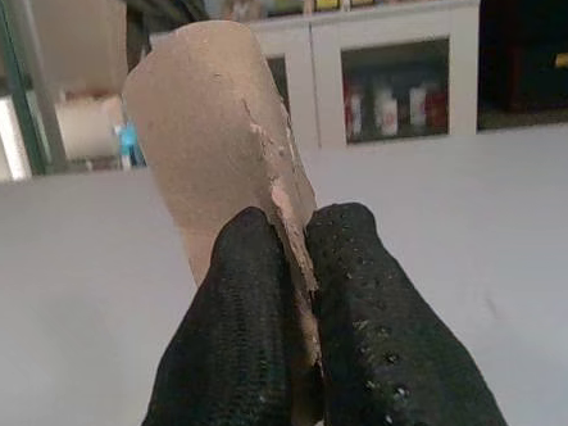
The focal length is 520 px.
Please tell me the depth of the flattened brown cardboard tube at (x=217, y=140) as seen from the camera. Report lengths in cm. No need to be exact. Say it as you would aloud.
Twelve centimetres
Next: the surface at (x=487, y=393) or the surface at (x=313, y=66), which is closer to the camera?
The surface at (x=487, y=393)
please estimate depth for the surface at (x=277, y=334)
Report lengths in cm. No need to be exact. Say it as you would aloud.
Seven centimetres
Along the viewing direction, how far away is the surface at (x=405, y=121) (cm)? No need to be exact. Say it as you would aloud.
One hundred eleven centimetres
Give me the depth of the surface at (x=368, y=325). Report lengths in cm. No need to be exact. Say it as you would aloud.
Seven centimetres
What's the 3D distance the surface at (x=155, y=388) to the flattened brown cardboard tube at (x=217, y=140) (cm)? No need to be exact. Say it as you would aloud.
Seven centimetres
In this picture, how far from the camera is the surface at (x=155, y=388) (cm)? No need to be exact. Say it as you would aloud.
Seven centimetres
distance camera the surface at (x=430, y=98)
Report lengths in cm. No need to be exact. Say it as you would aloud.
One hundred nine centimetres
